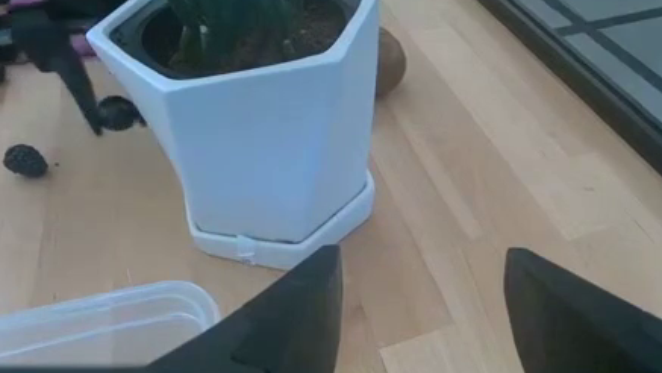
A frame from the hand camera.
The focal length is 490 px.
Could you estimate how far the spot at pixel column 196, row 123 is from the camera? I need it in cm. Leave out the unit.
22.4
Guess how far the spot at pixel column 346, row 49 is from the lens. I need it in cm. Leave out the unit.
22.1
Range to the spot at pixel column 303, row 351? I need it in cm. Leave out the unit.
7.5
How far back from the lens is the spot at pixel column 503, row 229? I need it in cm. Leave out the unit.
31.6
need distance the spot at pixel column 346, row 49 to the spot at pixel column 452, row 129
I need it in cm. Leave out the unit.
19.1
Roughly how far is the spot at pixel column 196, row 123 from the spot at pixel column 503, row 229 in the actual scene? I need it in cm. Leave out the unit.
20.1
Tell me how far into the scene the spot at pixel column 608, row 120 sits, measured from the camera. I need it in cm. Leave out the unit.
37.8
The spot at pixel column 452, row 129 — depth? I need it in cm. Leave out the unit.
38.9
